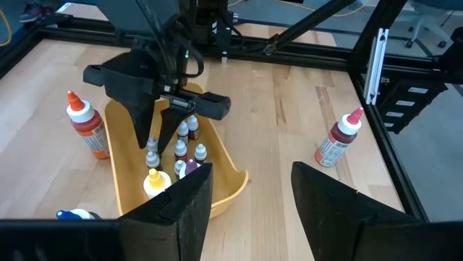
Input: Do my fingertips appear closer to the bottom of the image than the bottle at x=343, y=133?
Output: yes
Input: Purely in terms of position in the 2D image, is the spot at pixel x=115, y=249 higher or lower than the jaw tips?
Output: lower
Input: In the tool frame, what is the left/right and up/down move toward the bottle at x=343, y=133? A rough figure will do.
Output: right 0.14 m, then down 0.06 m
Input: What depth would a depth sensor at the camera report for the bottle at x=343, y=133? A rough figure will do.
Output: 0.33 m
